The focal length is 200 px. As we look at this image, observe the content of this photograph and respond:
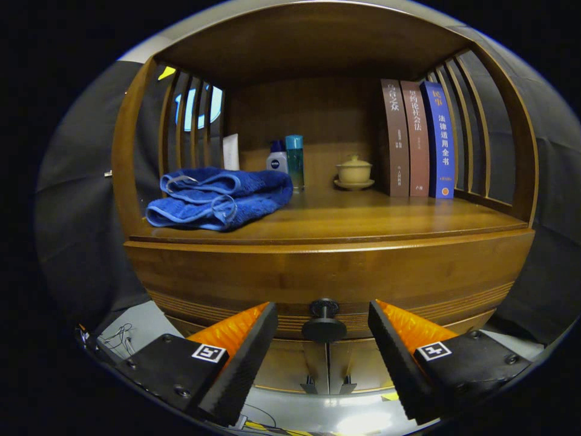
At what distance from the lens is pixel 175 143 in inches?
12.04

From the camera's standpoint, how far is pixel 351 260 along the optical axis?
143mm

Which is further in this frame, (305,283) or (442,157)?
(442,157)

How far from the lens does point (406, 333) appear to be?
7.6 centimetres

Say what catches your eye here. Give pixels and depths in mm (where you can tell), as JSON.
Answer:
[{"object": "dark round knob", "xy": [325, 322]}, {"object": "folded blue towel", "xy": [218, 197], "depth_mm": 222}, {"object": "saucer", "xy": [354, 185], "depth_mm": 378}, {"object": "white tube", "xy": [230, 151], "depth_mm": 434}, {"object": "countertop", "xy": [367, 221], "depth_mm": 190}]

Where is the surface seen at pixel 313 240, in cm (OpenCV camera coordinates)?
(1.9, 2.1, 16.0)

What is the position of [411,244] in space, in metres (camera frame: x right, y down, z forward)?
(0.094, 0.024, 0.133)

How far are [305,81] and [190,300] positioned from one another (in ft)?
1.942

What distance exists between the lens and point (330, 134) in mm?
448

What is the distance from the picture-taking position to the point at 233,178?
0.228 m

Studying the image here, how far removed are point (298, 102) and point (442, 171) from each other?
0.398m

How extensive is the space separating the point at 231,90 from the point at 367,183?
50.0 centimetres

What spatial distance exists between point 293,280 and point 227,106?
56.4 cm

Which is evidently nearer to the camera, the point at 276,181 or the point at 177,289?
the point at 177,289

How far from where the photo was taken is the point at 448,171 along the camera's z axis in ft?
0.834

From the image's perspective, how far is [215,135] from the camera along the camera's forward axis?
437 mm

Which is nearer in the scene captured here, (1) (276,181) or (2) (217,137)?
(1) (276,181)

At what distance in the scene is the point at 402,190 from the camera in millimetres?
305
